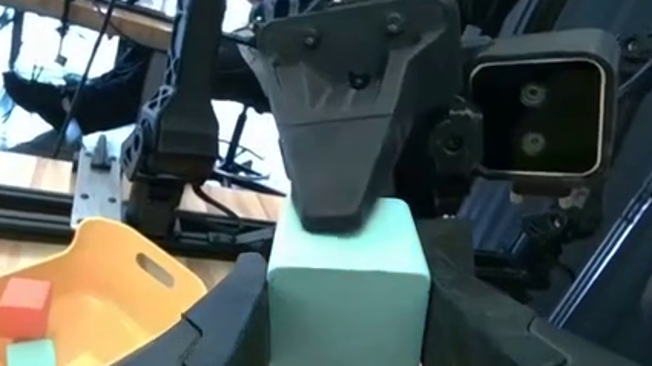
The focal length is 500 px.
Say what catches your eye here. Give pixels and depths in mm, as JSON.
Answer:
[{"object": "teal block", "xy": [345, 294], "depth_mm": 91}]

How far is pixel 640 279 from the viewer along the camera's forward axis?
71.50 inches

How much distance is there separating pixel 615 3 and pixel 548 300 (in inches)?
45.48

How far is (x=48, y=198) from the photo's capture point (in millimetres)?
517

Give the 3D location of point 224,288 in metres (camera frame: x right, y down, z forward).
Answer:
(-0.018, 0.018, 0.084)

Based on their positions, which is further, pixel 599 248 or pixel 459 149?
pixel 599 248

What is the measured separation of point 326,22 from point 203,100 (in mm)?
362

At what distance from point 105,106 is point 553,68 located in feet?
4.781

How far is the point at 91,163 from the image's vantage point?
58.0 centimetres

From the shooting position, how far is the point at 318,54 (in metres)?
0.148

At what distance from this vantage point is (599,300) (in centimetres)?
193.2

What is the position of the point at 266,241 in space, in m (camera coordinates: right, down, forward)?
(-0.074, 0.071, 0.601)

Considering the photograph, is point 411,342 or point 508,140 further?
point 508,140

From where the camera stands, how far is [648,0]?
1656 mm

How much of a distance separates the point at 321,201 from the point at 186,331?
0.143 feet

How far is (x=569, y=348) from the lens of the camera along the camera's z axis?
6.6 cm

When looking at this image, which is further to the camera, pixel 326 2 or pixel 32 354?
pixel 32 354

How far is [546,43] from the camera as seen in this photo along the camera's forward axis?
17.6cm
